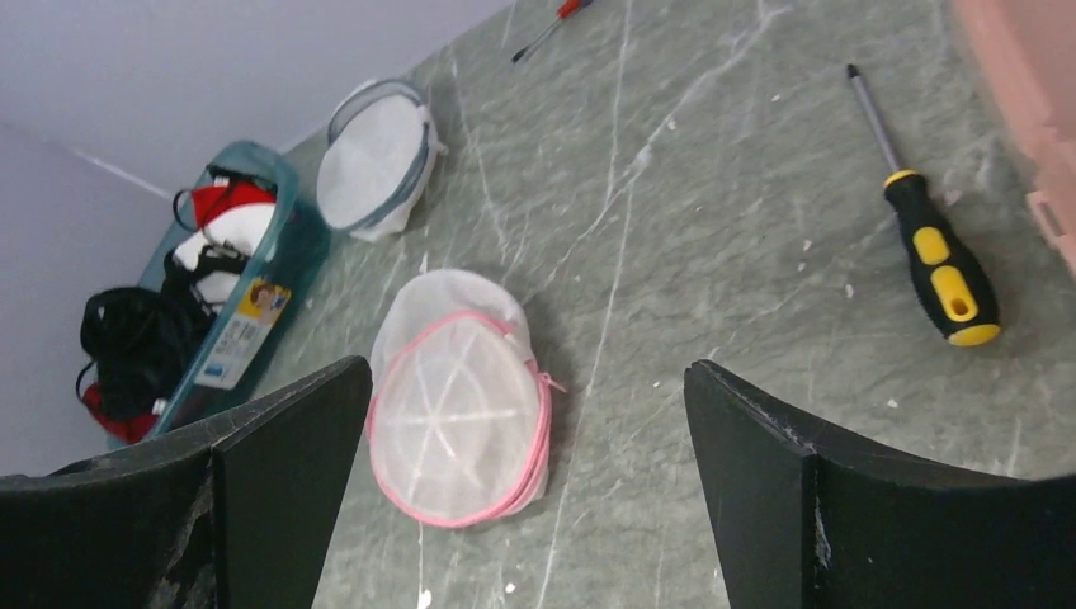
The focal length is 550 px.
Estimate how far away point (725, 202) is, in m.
0.383
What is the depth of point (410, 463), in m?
0.408
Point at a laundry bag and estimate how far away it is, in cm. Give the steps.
Position in the image: (457, 428)
Edges: (454, 527), (468, 271)
Size in pixels = sqrt((468 - 454)^2 + (527 - 271)^2) = 256 px
Physical size: about 19.0 cm
Depth = focal length * physical size / size in pixels = 550 * 19.0 / 256 = 40.8 cm
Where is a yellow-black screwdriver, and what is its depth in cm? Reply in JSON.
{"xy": [951, 282], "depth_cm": 26.8}
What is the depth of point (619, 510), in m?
0.352
